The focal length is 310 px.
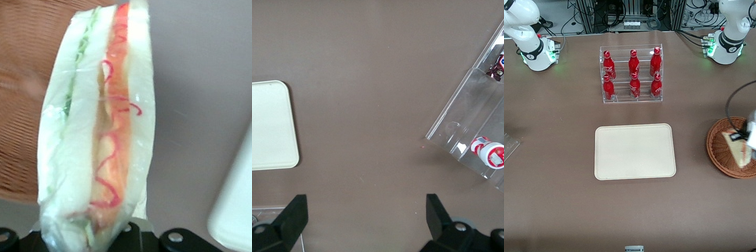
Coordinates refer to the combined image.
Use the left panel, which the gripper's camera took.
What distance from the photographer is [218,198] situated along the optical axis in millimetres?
444

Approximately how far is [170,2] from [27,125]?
0.797 feet

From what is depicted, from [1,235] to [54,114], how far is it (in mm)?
49

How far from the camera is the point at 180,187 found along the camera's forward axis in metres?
0.441

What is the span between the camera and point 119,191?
112 mm

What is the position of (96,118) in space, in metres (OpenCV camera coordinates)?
(-0.012, -0.003, 0.122)

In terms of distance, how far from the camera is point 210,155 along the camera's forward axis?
0.423m

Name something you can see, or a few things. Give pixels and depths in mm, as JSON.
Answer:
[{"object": "wrapped sandwich", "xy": [97, 149], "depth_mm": 116}]

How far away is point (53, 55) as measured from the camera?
377 millimetres

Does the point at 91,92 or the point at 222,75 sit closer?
the point at 91,92

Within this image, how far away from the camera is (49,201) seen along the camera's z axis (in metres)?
0.110

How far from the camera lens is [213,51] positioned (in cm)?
37.8

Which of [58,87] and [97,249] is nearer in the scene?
[97,249]

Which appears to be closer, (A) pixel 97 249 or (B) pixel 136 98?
(A) pixel 97 249

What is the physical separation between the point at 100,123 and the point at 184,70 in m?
0.288

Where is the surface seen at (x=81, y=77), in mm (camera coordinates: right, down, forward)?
(-20, -21, 132)

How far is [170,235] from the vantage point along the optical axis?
112 mm

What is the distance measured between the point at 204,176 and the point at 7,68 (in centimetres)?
30.4
